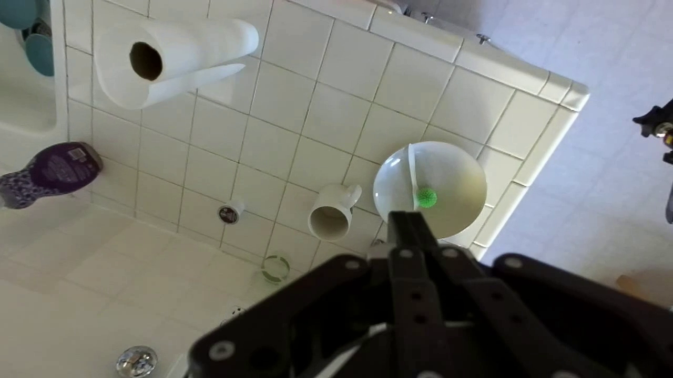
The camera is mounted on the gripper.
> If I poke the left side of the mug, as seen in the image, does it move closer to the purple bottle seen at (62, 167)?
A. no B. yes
A. no
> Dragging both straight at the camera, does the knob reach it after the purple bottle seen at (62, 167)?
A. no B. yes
A. no
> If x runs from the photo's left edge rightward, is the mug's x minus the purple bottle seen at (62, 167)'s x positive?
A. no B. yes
B. yes
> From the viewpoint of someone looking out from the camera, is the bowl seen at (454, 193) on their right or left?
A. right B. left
A. right
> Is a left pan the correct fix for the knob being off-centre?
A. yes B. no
A. yes
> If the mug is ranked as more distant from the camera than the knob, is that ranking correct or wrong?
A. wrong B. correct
B. correct
